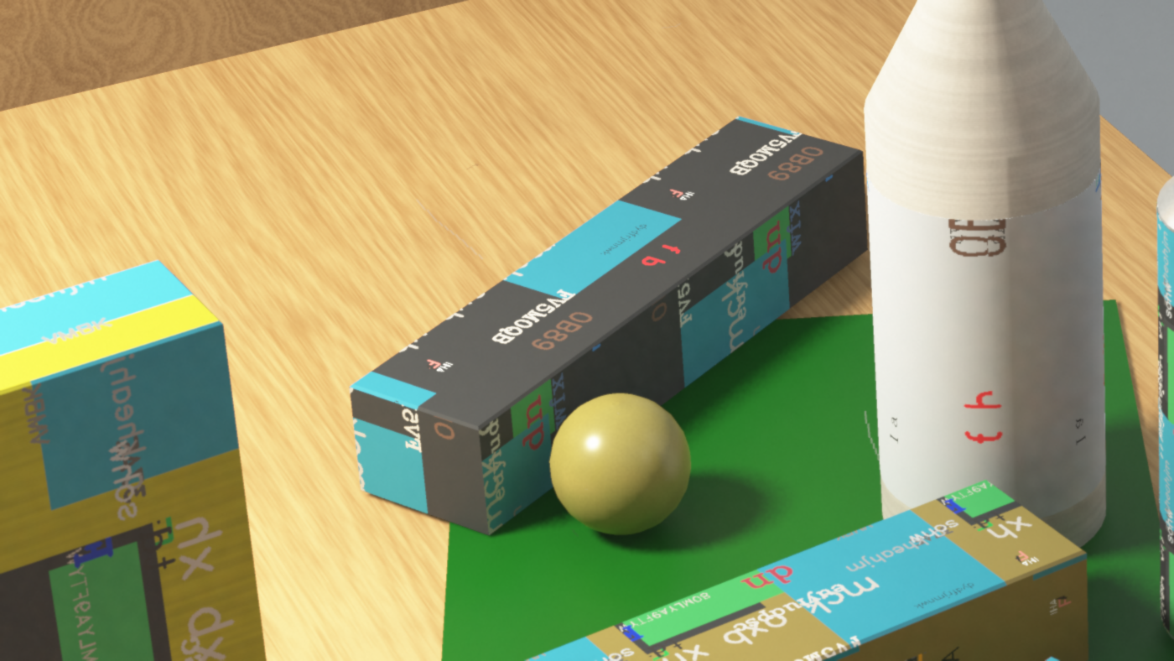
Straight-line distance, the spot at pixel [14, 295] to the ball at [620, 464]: 0.3 m.
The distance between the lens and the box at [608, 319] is 1.3 m.
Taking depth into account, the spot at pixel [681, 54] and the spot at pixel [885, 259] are 0.3 m apart.
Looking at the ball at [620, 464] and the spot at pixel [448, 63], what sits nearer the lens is the ball at [620, 464].
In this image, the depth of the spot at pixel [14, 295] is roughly 1.4 m.
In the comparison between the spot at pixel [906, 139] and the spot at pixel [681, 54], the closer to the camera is the spot at pixel [906, 139].
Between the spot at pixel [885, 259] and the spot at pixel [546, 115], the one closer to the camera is the spot at pixel [885, 259].
